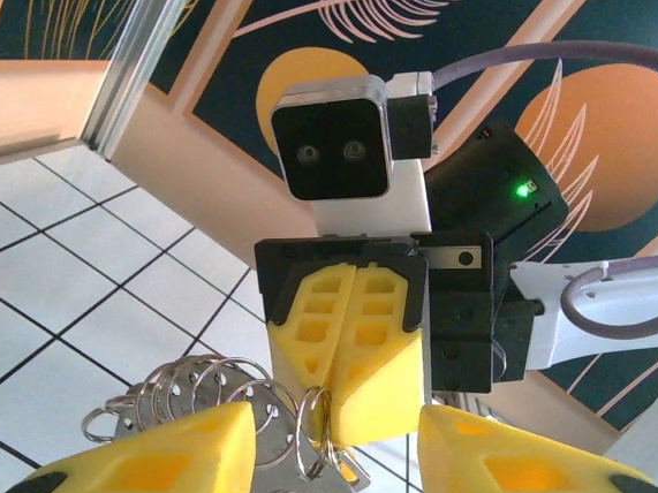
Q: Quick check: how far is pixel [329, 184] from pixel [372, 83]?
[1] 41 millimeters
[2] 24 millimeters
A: [1] 41 millimeters
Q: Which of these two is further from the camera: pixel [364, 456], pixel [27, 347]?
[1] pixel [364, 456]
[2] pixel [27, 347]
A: [1] pixel [364, 456]
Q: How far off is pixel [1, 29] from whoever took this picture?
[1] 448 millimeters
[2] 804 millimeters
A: [1] 448 millimeters
